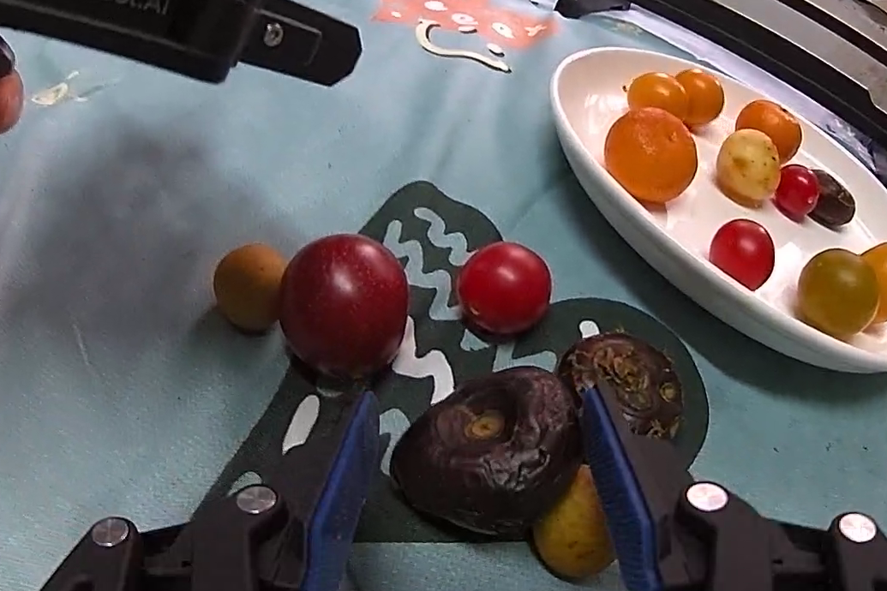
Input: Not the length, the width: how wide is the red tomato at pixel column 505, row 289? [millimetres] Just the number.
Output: 31
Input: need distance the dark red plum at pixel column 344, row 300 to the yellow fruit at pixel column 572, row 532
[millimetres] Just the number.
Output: 81
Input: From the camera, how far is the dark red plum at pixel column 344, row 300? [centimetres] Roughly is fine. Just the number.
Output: 13
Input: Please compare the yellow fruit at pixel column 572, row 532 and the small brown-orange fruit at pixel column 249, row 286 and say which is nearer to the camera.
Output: yellow fruit
